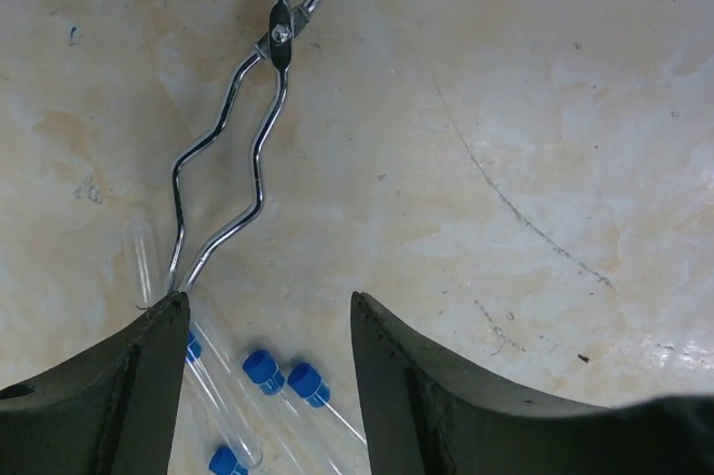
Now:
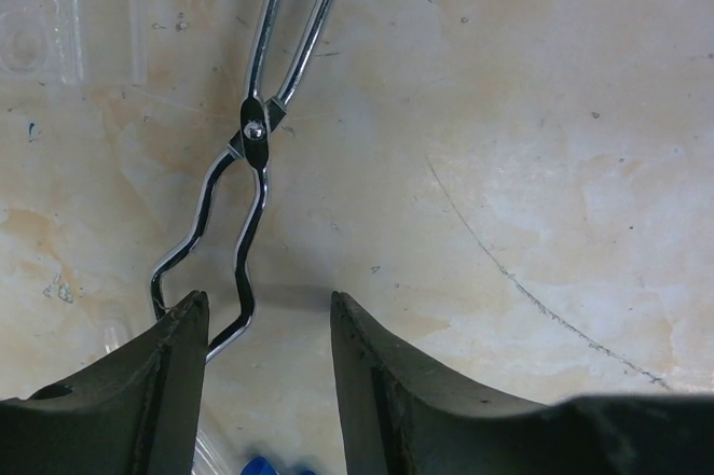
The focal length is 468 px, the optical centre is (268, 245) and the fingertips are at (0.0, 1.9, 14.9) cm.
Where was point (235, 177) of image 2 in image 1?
[264, 87]
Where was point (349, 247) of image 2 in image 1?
[361, 157]
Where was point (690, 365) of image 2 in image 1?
[630, 267]
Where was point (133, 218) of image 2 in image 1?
[165, 123]
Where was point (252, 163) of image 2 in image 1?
[276, 64]
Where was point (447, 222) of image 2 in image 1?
[446, 137]
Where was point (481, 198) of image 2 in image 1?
[477, 116]
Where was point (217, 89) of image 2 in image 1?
[253, 4]
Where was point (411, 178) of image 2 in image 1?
[419, 96]
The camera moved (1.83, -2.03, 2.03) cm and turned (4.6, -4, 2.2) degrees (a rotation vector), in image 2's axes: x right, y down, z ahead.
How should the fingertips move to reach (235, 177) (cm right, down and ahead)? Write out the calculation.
Match in image 1: (264, 87)
Lens distortion: small
With the camera's turn undone = (264, 87) rotated by (-4.6, 4, -2.2) degrees = (291, 127)
Disparity in x = 291 - 235 = 56 px
Pixels from centre = 291 - 268 = 23 px
Depth = (focal length × move right - pixels from centre × move ahead) / disparity = (468 × 1.83 - 23 × 2.03) / 56 = (856.44 - 46.69) / 56 = 809.75 / 56 = 14.5 cm
Right of the camera = (x - centre x) × depth / focal length = (235 - 268) × 14.5 / 468 = -1.0 cm
Down from the camera = (y - centre y) × depth / focal length = (177 - 245) × 14.5 / 468 = -2.1 cm
From the fingertips = (right, down, depth) - fingertips = (-1.0, -2.1, 14.5) - (0.0, 1.9, 14.9) = (-1.0, -4.0, -0.4) cm
Would the fingertips close on that exact spot? no
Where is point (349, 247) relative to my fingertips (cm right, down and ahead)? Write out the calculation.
Match in image 1: (361, 157)
Lens distortion: small
With the camera's turn undone = (361, 157) rotated by (-4.6, 4, -2.2) degrees = (391, 190)
Disparity in y = 190 - 247 = -57 px
Pixels from centre = 190 - 245 = -55 px
Depth = (focal length × move down - pixels from centre × move ahead) / disparity = (468 × (-2.03) - (-55) × 2.03) / (-57) = (-950.04 - (-111.65)) / (-57) = -838.39 / (-57) = 14.7 cm
Right of the camera = (x - centre x) × depth / focal length = (349 - 268) × 14.7 / 468 = 2.5 cm
Down from the camera = (y - centre y) × depth / focal length = (247 - 245) × 14.7 / 468 = 0.1 cm
From the fingertips = (right, down, depth) - fingertips = (2.5, 0.1, 14.7) - (0.0, 1.9, 14.9) = (2.5, -1.8, -0.2) cm
Would the fingertips close on that exact spot? maybe
